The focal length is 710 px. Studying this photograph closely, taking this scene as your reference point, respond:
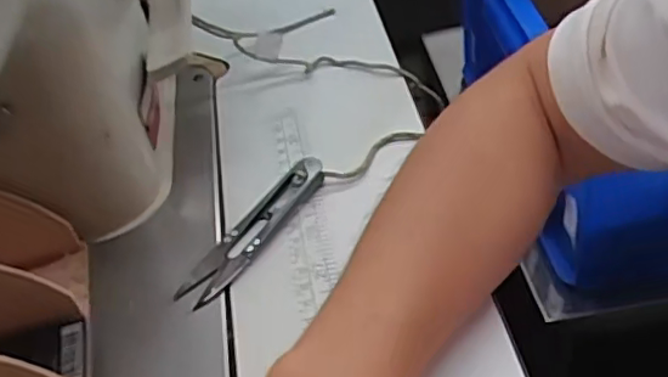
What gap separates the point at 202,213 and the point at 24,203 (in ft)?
0.299

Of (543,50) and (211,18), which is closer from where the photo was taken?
(543,50)

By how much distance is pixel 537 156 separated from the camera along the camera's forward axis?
32.5 cm

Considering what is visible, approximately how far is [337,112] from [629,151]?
0.190 metres

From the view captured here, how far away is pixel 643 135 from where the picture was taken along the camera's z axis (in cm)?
29.1

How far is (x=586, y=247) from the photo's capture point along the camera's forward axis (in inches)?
23.33

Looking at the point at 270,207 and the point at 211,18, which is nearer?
the point at 270,207

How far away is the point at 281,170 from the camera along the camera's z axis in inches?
15.79

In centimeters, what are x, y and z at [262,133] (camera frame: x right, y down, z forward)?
(-4.2, -3.3, 42.5)

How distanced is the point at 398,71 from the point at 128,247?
0.198 m

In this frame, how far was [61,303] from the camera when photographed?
12.69 inches

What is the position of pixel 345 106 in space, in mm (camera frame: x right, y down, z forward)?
(7, -51, 446)

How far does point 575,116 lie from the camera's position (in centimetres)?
30.3

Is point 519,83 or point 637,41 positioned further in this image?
point 519,83

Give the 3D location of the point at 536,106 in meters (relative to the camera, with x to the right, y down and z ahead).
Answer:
(0.095, -0.039, 0.335)

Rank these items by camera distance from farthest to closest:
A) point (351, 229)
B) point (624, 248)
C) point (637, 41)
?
point (624, 248)
point (351, 229)
point (637, 41)

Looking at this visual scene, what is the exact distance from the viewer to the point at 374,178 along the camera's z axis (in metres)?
0.392

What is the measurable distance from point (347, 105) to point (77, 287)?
0.194 m

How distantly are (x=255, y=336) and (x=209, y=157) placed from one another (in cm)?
13.5

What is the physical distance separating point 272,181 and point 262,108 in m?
0.064

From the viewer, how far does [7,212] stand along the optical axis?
0.340m

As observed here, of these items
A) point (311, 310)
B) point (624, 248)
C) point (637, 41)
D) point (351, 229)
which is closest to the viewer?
point (637, 41)

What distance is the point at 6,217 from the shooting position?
0.340 m
